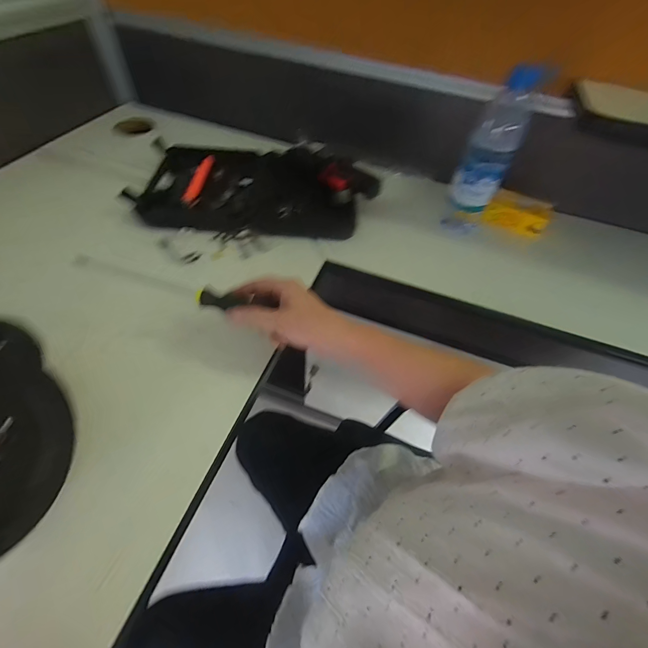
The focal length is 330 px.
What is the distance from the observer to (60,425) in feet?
0.963

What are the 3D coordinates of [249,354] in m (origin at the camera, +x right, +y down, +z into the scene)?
(-0.099, 0.041, 0.442)

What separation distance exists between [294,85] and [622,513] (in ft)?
2.288

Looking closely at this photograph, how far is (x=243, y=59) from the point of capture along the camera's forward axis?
0.597 meters

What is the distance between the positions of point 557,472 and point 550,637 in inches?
2.84

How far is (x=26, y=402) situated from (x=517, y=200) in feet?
2.231

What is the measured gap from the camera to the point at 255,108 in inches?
25.85

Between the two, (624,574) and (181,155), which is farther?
(181,155)

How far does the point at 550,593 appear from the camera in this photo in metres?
0.156

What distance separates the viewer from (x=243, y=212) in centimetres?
53.5

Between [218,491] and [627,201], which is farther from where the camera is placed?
[218,491]

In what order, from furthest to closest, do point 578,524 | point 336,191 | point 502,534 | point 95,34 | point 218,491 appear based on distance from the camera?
1. point 218,491
2. point 95,34
3. point 336,191
4. point 502,534
5. point 578,524

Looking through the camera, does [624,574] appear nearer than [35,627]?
Yes

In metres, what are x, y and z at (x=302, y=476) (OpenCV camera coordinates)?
(-0.040, 0.284, 0.619)

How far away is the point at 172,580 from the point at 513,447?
0.954 metres

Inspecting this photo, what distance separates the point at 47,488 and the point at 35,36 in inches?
28.89

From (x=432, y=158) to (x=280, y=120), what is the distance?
0.302 metres

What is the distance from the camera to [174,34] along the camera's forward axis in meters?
0.620

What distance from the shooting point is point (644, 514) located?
151 mm

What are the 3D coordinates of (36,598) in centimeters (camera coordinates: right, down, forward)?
(-21.5, 20.5, 24.8)

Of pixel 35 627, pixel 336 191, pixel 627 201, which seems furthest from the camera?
pixel 627 201

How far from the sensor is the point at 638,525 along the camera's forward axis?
0.150 metres

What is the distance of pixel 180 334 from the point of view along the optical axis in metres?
0.409
